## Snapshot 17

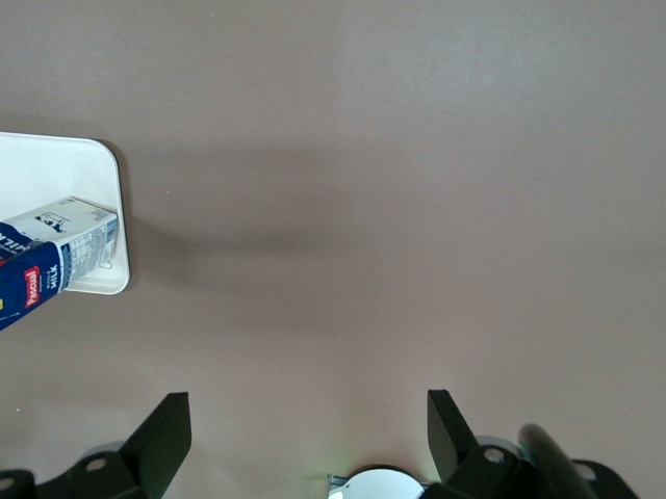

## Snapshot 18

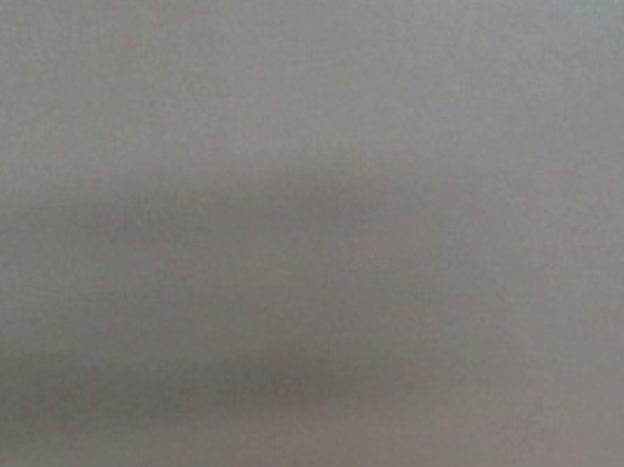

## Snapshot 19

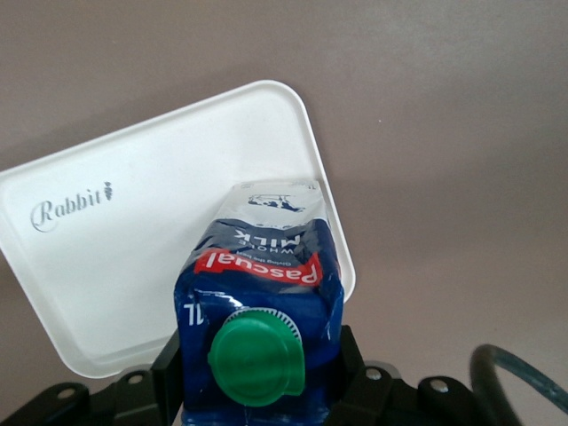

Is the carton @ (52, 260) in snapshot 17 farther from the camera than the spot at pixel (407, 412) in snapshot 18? nope
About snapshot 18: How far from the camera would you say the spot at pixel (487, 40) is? 50.6 cm
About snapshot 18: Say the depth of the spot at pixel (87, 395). 57.9 cm
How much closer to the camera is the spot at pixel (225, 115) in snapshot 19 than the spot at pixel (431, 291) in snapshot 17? 24.8 cm
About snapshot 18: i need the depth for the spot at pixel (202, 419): 57.3 cm
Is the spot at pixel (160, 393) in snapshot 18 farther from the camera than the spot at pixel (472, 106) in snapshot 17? yep
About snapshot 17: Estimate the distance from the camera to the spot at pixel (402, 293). 54.9 cm
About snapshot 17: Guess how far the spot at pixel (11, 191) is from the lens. 54.3 cm
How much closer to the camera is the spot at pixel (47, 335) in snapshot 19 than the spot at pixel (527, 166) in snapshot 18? 16.7 cm
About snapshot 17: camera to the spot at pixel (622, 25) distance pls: 41.8 cm
